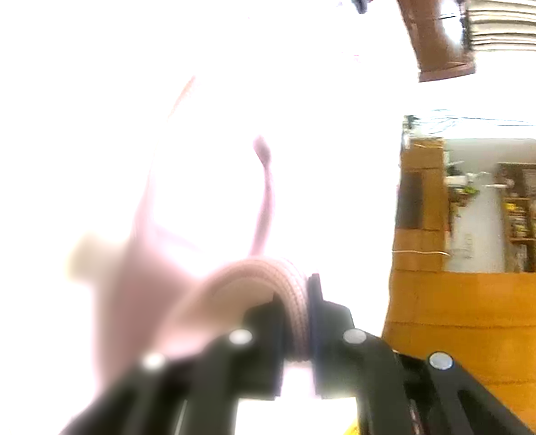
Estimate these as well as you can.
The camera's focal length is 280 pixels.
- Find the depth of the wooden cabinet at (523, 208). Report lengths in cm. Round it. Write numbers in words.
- one hundred seventy-one centimetres
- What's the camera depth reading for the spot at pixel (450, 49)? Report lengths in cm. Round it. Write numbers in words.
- one hundred twenty-three centimetres
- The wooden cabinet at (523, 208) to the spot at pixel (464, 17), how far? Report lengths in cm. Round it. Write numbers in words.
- one hundred seventy-four centimetres
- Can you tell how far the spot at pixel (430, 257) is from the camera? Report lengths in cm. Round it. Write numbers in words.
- one hundred sixty-six centimetres
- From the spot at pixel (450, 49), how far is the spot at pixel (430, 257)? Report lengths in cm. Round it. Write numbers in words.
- one hundred forty-one centimetres
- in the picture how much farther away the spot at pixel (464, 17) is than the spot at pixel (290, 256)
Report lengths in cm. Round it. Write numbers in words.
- sixty-two centimetres
